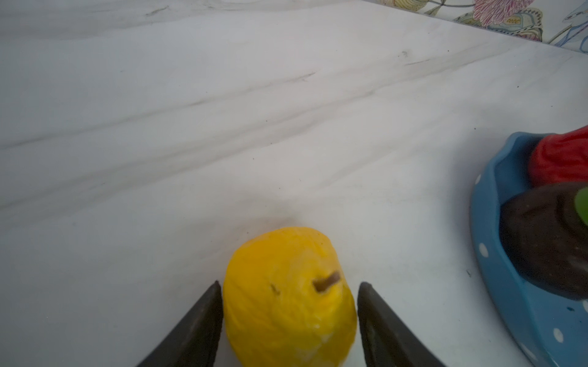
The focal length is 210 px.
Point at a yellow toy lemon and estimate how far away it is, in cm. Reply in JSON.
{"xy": [291, 319], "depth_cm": 6.8}
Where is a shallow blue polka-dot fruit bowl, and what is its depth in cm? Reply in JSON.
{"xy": [521, 305], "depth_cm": 11.0}
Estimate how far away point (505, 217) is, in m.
0.12
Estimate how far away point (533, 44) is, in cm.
29.3
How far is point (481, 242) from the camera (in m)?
0.13
